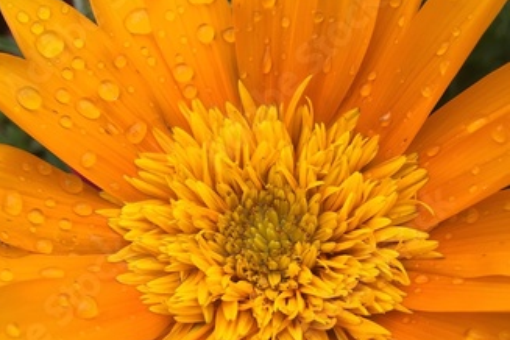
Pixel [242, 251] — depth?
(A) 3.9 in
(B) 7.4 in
B
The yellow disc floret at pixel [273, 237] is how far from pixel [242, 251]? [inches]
0.2 in
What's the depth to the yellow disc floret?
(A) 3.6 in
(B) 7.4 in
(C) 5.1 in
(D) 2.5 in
B
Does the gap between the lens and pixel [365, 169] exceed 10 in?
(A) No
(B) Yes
A
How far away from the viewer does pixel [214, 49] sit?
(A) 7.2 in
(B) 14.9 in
A
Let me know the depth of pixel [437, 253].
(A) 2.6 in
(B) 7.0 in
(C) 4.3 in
B
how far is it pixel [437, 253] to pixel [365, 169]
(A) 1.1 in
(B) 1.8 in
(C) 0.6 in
C
